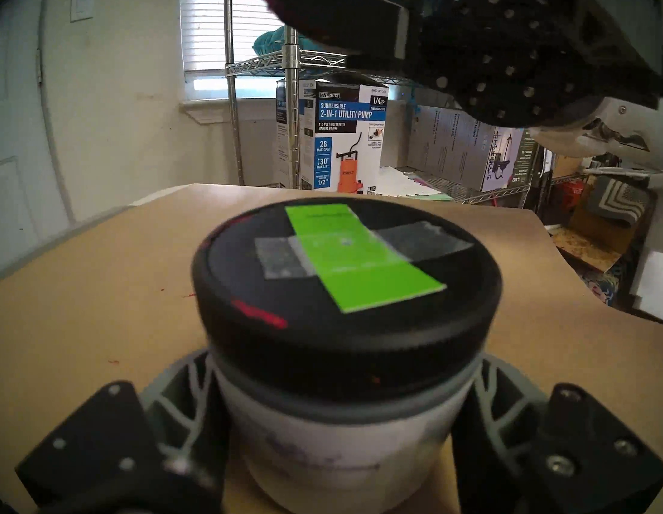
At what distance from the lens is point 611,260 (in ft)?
4.362

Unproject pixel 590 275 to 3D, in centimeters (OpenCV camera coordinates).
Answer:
(136.2, 9.2, 133.3)

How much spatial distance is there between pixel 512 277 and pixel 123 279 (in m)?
0.282

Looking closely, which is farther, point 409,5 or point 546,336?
point 546,336

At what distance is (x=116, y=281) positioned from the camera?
0.188 m

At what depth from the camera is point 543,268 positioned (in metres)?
0.221

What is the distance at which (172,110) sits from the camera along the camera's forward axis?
84.0 cm

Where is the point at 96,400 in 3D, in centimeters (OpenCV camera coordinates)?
(-5.8, 3.5, 6.2)

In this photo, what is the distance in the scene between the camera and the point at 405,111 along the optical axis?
1284mm

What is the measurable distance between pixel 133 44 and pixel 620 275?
2431 millimetres

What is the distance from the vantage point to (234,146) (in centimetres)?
92.7

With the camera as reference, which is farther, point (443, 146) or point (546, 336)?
point (443, 146)

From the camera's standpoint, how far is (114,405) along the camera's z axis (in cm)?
6.2

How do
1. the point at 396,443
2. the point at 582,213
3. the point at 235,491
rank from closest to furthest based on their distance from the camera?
1. the point at 396,443
2. the point at 235,491
3. the point at 582,213

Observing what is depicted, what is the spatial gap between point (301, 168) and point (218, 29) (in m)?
0.630

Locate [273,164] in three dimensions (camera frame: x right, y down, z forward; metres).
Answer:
(-0.205, -0.329, 1.035)

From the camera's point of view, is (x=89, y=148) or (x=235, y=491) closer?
(x=235, y=491)

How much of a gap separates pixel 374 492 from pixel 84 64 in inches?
42.71

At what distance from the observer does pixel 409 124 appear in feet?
4.311

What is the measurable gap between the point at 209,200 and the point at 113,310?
0.211m

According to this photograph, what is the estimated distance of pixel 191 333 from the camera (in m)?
0.151

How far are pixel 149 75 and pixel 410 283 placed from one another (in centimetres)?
103.7

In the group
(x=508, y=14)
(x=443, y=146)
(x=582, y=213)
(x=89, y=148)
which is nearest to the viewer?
(x=508, y=14)
